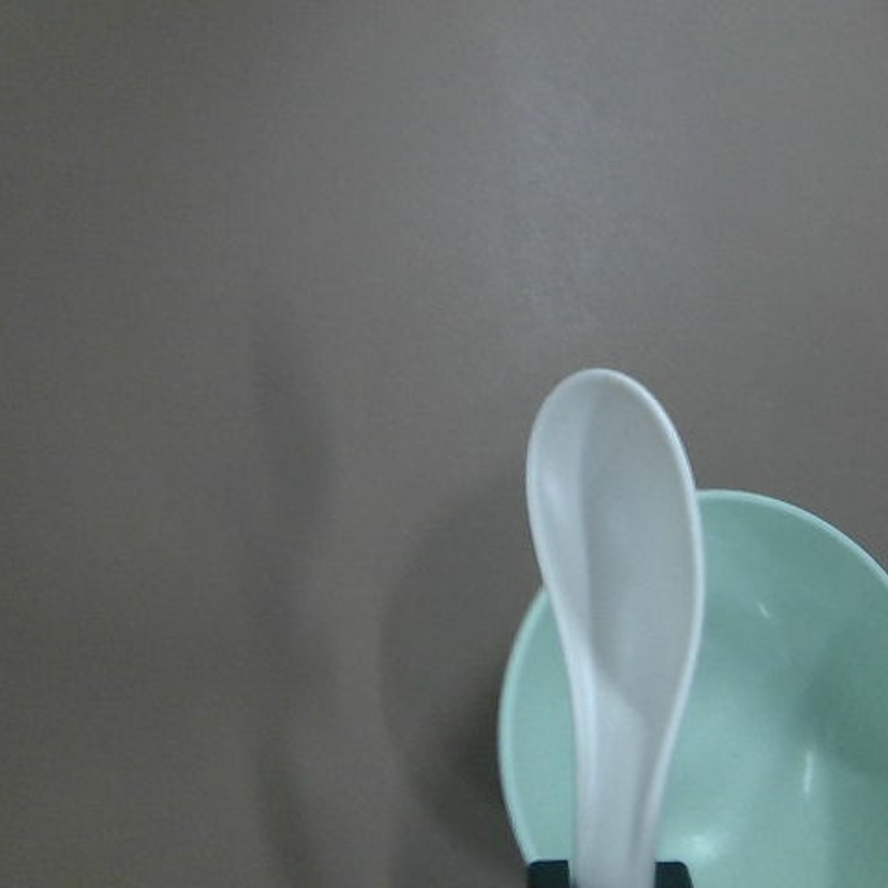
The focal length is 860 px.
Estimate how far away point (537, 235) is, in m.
0.331
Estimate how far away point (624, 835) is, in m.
0.156
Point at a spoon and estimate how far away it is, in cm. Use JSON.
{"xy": [611, 491], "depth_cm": 18.1}
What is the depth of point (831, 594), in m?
0.270
